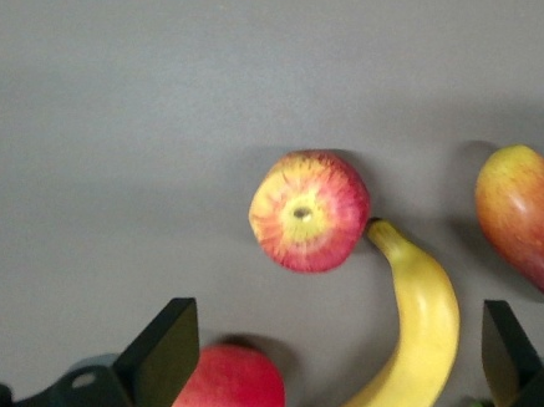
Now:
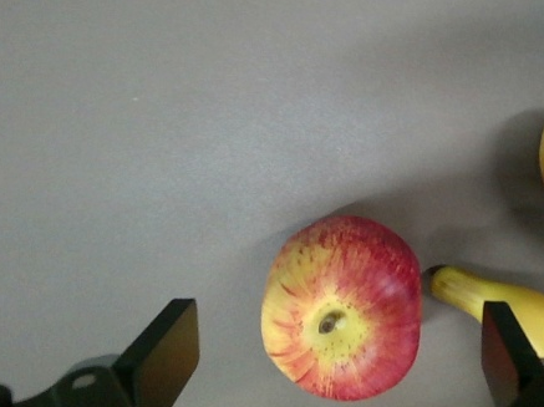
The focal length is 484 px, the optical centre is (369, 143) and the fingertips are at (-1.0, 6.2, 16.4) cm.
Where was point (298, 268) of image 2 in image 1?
[298, 168]
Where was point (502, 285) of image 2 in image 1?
[416, 248]
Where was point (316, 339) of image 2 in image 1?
[288, 219]
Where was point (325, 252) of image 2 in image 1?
[320, 166]
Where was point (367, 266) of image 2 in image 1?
[343, 188]
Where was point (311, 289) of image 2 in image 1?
[301, 185]
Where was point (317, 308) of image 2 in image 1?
[298, 199]
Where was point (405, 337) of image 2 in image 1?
[345, 242]
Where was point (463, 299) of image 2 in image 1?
[387, 245]
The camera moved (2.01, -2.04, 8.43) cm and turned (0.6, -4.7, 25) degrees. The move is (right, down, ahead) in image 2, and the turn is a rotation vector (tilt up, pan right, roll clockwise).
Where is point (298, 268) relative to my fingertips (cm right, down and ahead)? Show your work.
In image 1: (298, 168)
Lens distortion: small
Without the rotation = (298, 168) rotated by (-0.6, 4.7, -25) degrees = (355, 192)
Parallax in y = 192 - 268 = -76 px
Pixels from centre = 192 - 143 = 49 px
Depth = (focal length × move down - pixels from centre × move ahead) / parallax = (484 × (-2.04) - 49 × 8.43) / (-76) = (-987.36 - 413.07) / (-76) = -1400.43 / (-76) = 18.4 cm
Right of the camera = (x - centre x) × depth / focal length = (298 - 369) × 18.4 / 484 = -2.7 cm
Down from the camera = (y - centre y) × depth / focal length = (268 - 143) × 18.4 / 484 = 4.8 cm
Offset = (right, down, depth) - fingertips = (-2.7, 4.8, 18.4) - (-1.0, 6.2, 16.4) = (-1.7, -1.4, 2.0) cm
Is that point where the fingertips would close? no
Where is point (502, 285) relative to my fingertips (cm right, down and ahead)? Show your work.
In image 1: (416, 248)
Lens distortion: small
Without the rotation = (416, 248) rotated by (-0.6, 4.7, -25) degrees = (497, 216)
Parallax in y = 216 - 285 = -69 px
Pixels from centre = 216 - 143 = 73 px
Depth = (focal length × move down - pixels from centre × move ahead) / parallax = (484 × (-2.04) - 73 × 8.43) / (-69) = (-987.36 - 615.39) / (-69) = -1602.75 / (-69) = 23.2 cm
Right of the camera = (x - centre x) × depth / focal length = (502 - 369) × 23.2 / 484 = 6.4 cm
Down from the camera = (y - centre y) × depth / focal length = (285 - 143) × 23.2 / 484 = 6.8 cm
Offset = (right, down, depth) - fingertips = (6.4, 6.8, 23.2) - (-1.0, 6.2, 16.4) = (7.4, 0.6, 6.8) cm
Is that point where the fingertips would close? no
